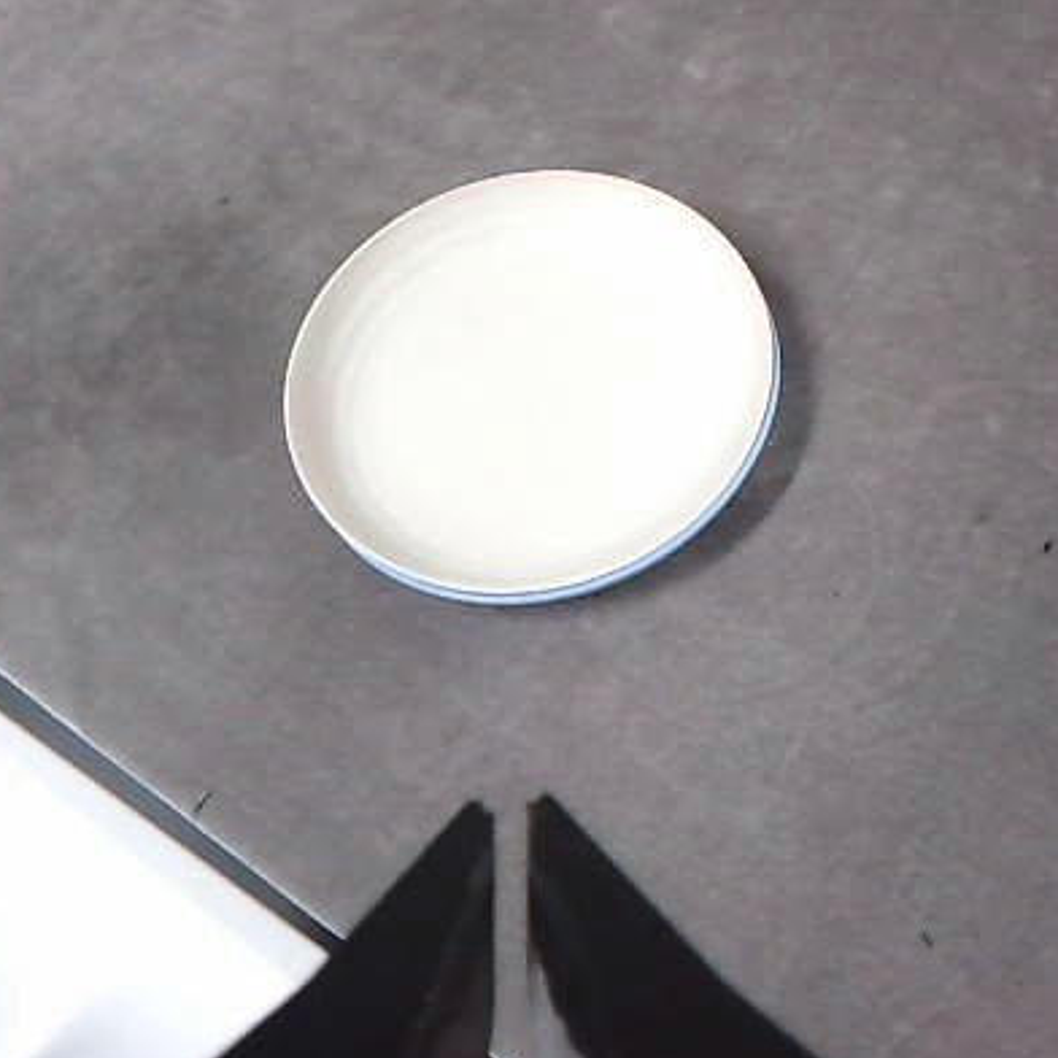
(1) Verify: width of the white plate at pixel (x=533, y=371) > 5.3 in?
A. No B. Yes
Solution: B
